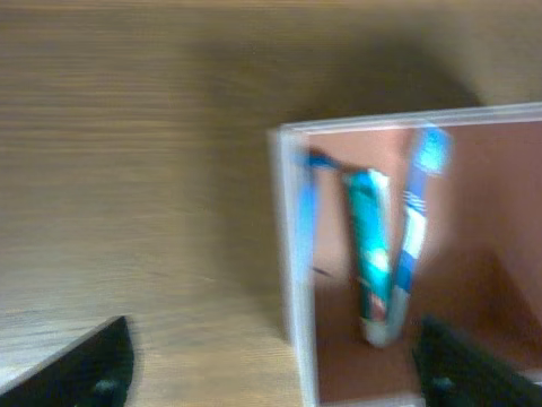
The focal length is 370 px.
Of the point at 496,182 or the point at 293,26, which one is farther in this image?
the point at 496,182

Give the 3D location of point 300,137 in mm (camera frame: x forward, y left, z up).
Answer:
(299, -25, 54)

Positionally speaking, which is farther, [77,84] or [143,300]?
[143,300]

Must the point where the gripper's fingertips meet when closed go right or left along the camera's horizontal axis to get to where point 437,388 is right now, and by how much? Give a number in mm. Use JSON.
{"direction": "right", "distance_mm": 37}

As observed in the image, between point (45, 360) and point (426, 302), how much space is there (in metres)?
0.334

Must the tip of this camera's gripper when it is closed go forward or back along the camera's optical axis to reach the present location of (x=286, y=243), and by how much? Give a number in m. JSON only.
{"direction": "forward", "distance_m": 0.216}

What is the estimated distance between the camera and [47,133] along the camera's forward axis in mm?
281

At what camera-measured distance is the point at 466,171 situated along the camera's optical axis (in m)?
0.315

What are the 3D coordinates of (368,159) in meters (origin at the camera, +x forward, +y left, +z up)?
(0.306, -0.082, 0.036)

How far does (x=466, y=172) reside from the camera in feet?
1.035

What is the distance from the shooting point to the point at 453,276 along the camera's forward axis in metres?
0.329

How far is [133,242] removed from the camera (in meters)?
0.300

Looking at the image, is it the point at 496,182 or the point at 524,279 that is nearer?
the point at 524,279

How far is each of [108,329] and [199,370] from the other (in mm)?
267

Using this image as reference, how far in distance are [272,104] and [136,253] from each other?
164 millimetres

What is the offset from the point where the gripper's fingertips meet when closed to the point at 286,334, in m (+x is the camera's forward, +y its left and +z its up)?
(0.229, -0.013, -0.082)

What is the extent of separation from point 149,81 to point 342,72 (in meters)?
0.151

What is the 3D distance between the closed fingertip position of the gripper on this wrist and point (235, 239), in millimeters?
214

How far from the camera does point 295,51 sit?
0.288 m

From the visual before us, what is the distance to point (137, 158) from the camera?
0.290m

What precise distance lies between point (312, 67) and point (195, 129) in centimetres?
10.5

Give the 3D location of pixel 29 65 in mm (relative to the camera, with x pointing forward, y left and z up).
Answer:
(273, 179, 103)

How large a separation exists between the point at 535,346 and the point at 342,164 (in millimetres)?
211

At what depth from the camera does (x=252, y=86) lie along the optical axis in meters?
0.289

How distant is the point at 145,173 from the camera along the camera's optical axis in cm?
29.2
